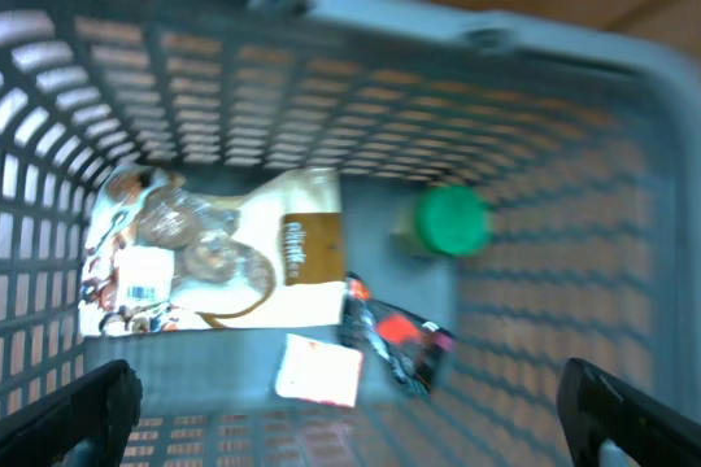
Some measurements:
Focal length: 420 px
lateral delta fingertips to the snack bag @ (220,253)
No need to be exact.
=> left 12 centimeters
lateral delta fingertips to the green cap @ (452,221)
No need to be exact.
=> right 9 centimeters
how far is the green cap @ (452,221) in front of gripper along the direction its pointing
No need to be exact.
=> 28 centimeters
How far away along the pointing direction is the snack bag @ (220,253) from the gripper fingertips? No need to be exact.
=> 27 centimeters
